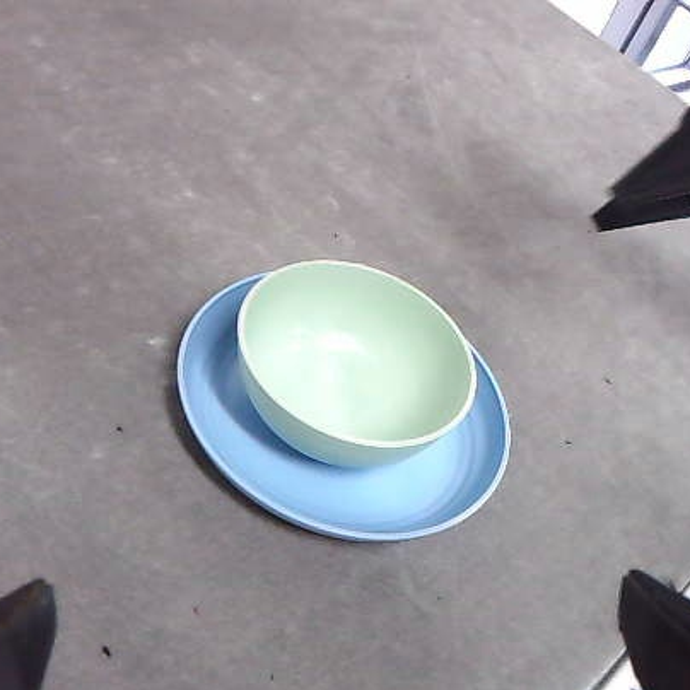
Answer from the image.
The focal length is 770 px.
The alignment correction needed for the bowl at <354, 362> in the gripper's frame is 0.7 cm to the right and 7.1 cm down.
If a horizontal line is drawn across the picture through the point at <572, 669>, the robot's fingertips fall above it.
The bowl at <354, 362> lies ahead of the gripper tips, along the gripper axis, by 36.2 cm.
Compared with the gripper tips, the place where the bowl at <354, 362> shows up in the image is higher.
